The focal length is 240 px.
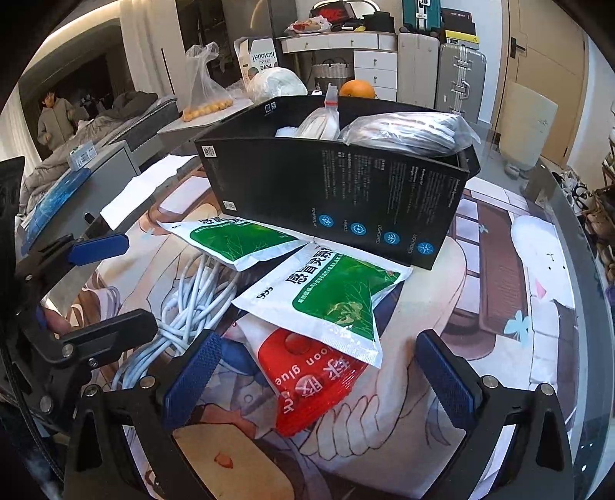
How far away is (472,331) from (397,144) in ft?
0.363

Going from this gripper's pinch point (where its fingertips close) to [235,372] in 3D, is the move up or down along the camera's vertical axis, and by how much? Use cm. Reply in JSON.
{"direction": "down", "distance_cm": 2.1}

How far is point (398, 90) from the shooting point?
53.55 inches

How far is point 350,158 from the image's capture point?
4.26 inches

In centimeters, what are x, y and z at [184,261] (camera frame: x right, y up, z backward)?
(-10.7, 0.4, -16.6)

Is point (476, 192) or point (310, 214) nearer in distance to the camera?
point (310, 214)

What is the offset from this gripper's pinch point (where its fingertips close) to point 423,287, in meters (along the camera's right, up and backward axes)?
(0.064, 0.023, -0.007)

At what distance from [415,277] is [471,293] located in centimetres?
4.1

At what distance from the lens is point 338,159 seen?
0.364 feet

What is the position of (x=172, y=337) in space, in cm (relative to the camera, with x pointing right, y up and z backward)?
(-7.6, -3.6, -10.1)

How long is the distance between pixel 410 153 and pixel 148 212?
274 millimetres

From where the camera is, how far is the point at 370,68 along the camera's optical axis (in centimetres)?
130.7

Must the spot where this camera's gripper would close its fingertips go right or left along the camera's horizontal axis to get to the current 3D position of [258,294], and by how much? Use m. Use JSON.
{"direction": "left", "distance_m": 0.030}

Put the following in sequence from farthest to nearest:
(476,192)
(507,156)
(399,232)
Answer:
(507,156), (476,192), (399,232)

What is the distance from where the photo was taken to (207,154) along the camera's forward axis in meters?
0.144

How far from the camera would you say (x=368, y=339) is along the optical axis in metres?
0.089

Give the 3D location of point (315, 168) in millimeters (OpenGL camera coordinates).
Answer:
(-2, 54, -122)

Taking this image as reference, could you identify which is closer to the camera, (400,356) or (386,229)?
(400,356)

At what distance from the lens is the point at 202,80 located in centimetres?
72.3

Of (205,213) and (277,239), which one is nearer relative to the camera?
(277,239)

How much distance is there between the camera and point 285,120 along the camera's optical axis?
0.215 metres

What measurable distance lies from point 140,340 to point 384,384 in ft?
0.400

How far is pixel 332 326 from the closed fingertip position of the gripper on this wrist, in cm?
4.0

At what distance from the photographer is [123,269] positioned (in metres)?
0.168

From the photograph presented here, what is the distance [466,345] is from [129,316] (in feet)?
0.569

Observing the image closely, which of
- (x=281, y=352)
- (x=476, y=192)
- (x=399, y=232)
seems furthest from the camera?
(x=476, y=192)

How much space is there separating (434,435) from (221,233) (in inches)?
6.15
